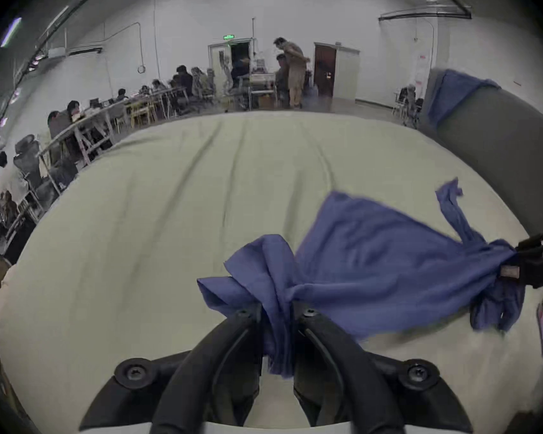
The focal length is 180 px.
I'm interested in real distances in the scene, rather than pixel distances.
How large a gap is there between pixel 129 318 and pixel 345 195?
38.7cm

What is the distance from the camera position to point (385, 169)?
41.6cm

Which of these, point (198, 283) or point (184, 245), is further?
point (184, 245)

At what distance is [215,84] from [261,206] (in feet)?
18.343

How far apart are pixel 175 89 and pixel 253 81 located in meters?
2.184

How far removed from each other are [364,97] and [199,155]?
775.9 cm

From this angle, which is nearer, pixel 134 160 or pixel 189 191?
pixel 189 191

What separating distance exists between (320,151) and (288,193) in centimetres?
23.1

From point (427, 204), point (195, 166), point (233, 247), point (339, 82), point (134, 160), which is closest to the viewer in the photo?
point (233, 247)

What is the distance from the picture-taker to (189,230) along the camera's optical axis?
26.7 centimetres

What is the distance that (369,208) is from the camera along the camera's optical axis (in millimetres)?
285

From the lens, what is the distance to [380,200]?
1.035ft

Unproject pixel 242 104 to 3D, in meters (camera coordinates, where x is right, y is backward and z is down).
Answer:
(-0.611, -3.318, -2.347)

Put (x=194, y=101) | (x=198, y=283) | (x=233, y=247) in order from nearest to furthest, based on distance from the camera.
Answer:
(x=198, y=283) < (x=233, y=247) < (x=194, y=101)

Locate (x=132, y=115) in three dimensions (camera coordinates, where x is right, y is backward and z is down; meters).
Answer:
(-3.589, -3.315, -2.641)

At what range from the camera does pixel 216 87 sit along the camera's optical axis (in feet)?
13.775

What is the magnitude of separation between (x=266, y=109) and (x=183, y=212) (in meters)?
3.643

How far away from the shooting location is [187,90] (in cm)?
326.4

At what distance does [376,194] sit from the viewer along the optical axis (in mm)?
331

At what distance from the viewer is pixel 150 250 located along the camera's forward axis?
0.237 meters

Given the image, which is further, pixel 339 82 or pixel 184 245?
pixel 339 82

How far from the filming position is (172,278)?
205mm

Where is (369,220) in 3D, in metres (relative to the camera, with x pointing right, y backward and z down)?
(0.144, -0.244, 0.005)
